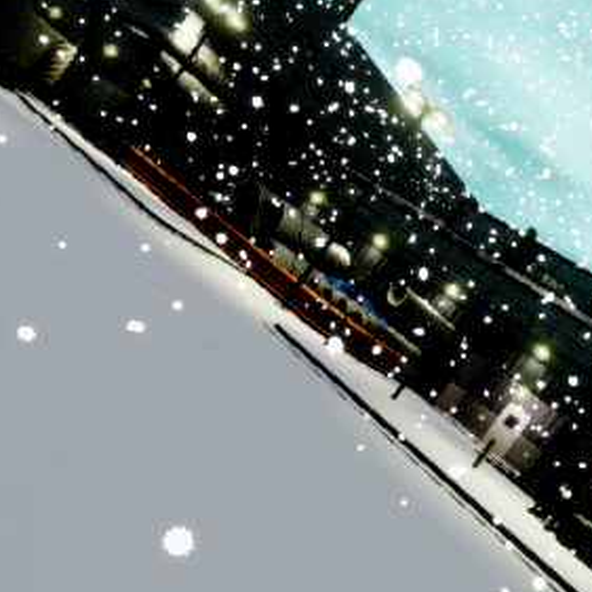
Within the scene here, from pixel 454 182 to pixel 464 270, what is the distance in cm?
2524

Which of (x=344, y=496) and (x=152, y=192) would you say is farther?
(x=152, y=192)

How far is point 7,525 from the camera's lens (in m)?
4.90

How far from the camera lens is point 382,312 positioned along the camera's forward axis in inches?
1444

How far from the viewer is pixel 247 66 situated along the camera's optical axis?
42833 millimetres

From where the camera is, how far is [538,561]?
14.1m

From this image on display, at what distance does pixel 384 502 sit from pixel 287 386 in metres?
4.51

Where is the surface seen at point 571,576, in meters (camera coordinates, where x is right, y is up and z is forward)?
(6.58, -6.70, 14.55)

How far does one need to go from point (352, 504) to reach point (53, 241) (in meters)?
7.65

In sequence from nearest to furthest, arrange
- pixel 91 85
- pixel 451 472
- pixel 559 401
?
pixel 451 472 → pixel 559 401 → pixel 91 85

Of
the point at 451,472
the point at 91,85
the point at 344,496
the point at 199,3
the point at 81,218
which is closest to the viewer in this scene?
the point at 451,472

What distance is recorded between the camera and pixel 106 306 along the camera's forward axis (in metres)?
11.9

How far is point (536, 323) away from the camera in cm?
3115

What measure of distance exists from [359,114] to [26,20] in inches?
860

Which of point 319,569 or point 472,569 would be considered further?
point 472,569

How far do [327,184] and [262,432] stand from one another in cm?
3336

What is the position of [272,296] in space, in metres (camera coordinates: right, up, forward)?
(-0.76, -0.15, 29.47)

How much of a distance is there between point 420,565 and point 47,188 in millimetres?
13880

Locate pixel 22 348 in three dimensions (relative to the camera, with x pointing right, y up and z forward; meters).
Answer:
(-2.89, -0.64, 8.02)

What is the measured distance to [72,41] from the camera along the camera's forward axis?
45.8 m

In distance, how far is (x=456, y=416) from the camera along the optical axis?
3381 centimetres

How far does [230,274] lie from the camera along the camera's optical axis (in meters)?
27.8
